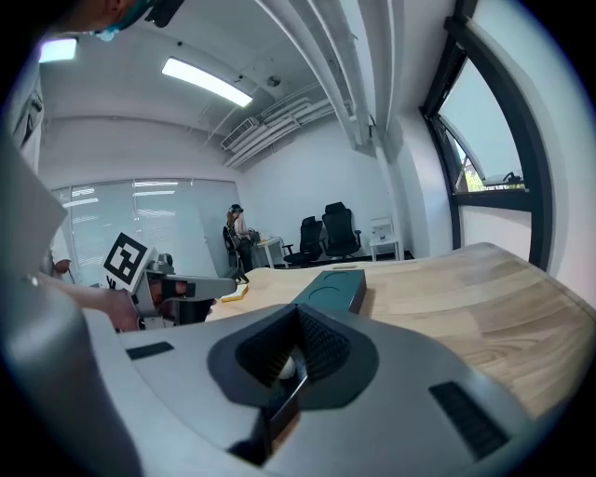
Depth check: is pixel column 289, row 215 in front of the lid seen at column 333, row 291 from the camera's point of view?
no
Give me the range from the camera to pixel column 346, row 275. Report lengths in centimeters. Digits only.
41.4
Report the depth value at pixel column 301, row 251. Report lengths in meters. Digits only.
2.729
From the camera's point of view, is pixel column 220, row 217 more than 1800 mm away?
yes
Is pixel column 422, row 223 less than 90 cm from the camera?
no
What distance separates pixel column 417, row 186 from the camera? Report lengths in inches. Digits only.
43.1
